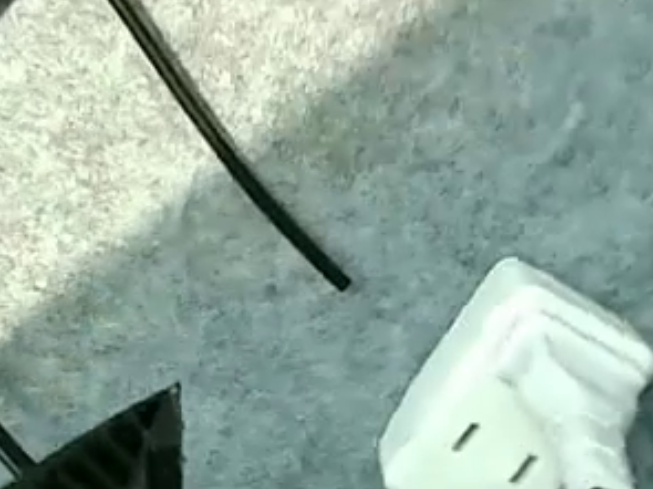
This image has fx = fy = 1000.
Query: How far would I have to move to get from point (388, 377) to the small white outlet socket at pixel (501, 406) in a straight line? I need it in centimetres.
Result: About 2.7 centimeters apart.
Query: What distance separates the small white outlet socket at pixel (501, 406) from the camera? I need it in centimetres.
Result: 18.9 centimeters.
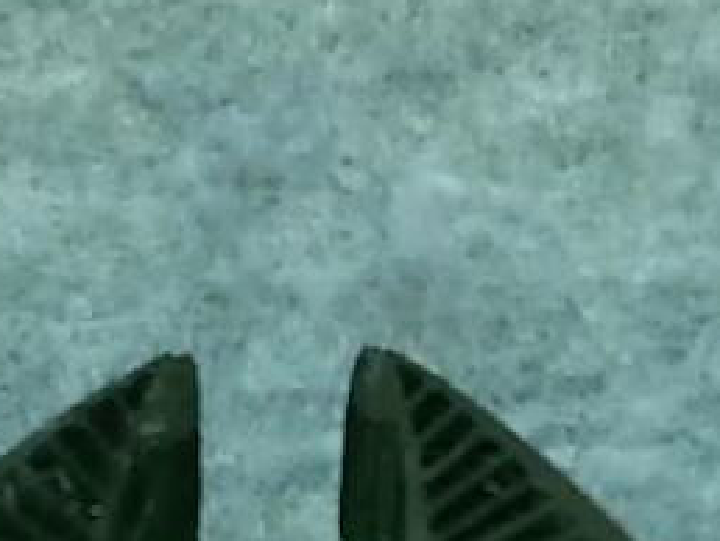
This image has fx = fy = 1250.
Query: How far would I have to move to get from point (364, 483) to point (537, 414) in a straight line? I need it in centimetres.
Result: About 3.3 centimeters apart.
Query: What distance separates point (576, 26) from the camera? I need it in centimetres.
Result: 15.5 centimeters.
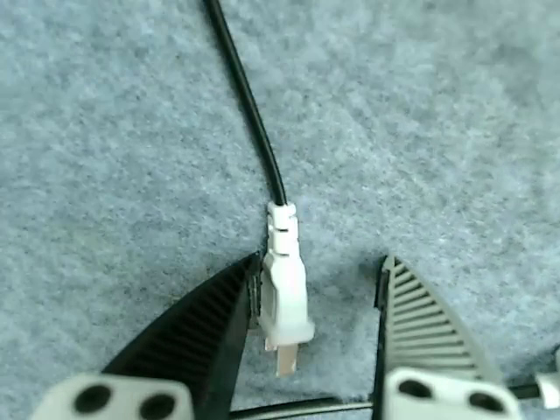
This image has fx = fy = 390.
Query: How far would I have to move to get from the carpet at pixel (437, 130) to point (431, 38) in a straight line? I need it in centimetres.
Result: About 2.4 centimeters apart.
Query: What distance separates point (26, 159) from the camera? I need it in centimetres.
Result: 11.5 centimeters.
